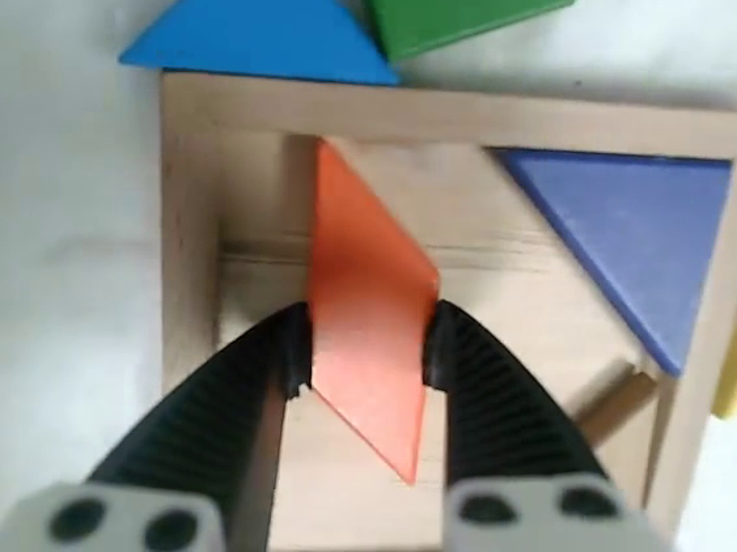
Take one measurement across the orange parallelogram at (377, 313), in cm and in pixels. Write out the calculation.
True size ≈ 2.6 cm
Edge pixels: (310, 308), (430, 317)
Size in the image = √((430 - 310)² + (317 - 308)²) = 120 px
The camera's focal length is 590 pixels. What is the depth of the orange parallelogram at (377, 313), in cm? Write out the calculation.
Distance from the camera = focal length × true size / size in the image = 590 × 2.6 / 120 = 12.8 cm
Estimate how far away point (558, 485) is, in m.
0.077
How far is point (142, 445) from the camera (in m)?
0.087
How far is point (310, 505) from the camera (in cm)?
14.3
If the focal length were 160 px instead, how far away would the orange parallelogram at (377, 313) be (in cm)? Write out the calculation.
Distance from the camera = focal length × true size / size in the image = 160 × 2.6 / 120 = 3.5 cm
